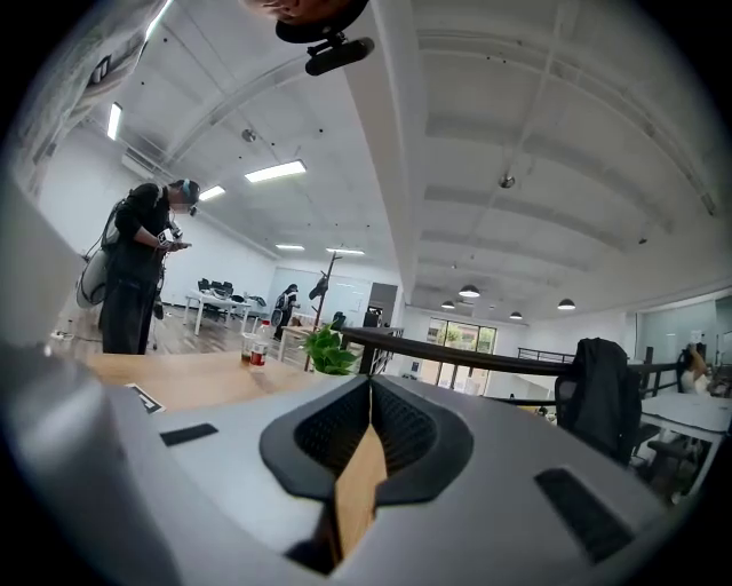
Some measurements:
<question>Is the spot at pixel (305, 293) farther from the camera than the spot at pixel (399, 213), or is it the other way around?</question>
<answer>spot at pixel (305, 293)</answer>
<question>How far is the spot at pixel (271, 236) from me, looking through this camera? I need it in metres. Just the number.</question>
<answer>6.21</answer>
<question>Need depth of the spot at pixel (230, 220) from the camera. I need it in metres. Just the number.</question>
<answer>4.81</answer>
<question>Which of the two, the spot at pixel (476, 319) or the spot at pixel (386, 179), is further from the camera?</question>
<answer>spot at pixel (476, 319)</answer>
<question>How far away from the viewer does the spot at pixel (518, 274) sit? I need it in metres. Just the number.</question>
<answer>4.72</answer>
